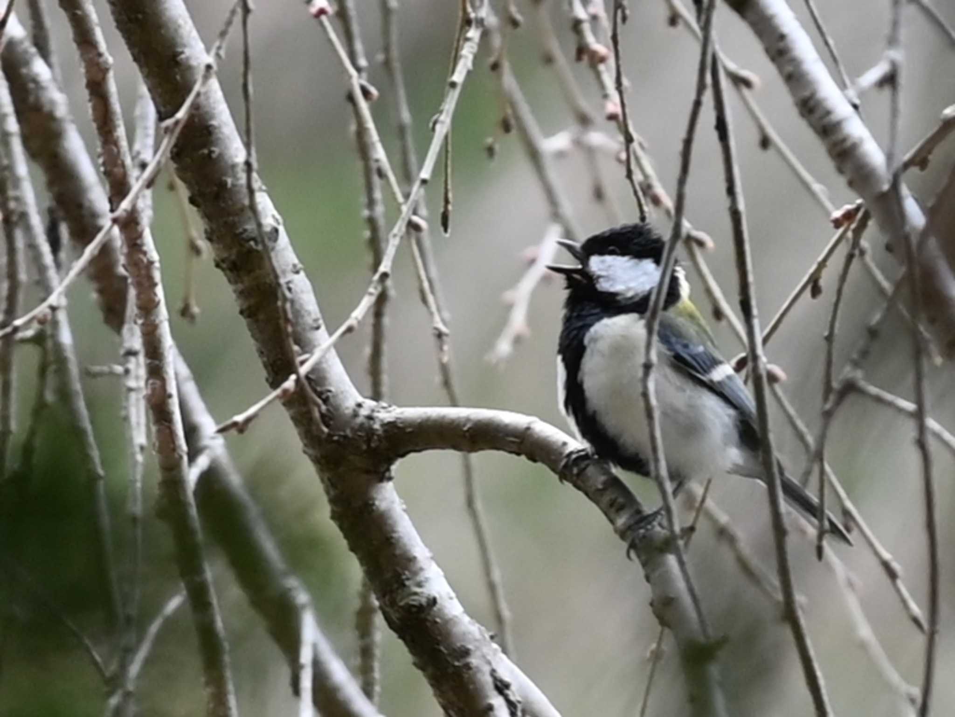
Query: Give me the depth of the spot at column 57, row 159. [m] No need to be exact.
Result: 0.51
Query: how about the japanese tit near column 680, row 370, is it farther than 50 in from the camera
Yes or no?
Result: No.
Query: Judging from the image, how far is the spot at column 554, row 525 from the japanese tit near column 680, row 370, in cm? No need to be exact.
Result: 19
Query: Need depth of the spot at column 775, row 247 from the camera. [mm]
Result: 744
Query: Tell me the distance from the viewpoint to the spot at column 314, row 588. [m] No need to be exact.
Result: 0.33
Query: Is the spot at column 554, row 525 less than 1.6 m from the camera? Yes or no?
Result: Yes.
